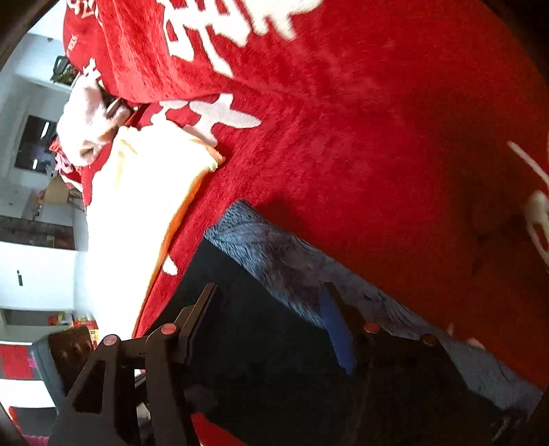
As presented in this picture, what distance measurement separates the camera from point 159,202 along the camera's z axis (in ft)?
0.81

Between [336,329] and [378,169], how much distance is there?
0.14 m

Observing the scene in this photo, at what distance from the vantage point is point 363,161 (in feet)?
0.53

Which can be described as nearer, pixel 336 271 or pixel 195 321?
pixel 195 321

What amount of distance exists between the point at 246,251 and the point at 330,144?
0.12 metres

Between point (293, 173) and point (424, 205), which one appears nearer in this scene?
point (424, 205)

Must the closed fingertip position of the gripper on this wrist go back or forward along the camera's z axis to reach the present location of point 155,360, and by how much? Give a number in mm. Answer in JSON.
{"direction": "back", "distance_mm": 75}

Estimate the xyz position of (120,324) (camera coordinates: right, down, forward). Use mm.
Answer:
(-265, 161, 277)

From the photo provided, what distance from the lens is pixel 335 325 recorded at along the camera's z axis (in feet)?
0.28

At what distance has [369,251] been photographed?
151mm

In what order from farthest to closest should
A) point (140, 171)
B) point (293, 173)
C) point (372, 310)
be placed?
point (140, 171), point (293, 173), point (372, 310)

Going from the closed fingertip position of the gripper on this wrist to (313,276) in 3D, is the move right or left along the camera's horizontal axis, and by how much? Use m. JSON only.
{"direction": "right", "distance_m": 0.028}

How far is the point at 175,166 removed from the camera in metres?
0.24

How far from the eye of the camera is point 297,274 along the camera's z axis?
0.15m

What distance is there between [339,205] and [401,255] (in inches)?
2.56

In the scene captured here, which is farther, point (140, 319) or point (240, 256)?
point (140, 319)

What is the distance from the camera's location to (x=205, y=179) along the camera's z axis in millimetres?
229

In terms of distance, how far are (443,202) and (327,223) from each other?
104 mm

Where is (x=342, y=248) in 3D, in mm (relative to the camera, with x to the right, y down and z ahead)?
(56, 12, 159)

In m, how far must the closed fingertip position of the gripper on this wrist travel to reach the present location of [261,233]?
0.05

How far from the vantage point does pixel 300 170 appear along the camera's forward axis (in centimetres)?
18.6

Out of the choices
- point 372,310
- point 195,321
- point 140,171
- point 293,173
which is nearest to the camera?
point 195,321

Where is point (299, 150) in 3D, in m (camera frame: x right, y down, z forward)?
(0.026, -0.079, 0.190)

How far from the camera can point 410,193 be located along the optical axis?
0.14 metres

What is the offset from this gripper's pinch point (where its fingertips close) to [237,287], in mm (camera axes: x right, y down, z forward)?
(-29, 7, 36)

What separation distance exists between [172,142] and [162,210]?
108 millimetres

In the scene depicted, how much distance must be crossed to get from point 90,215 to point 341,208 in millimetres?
629
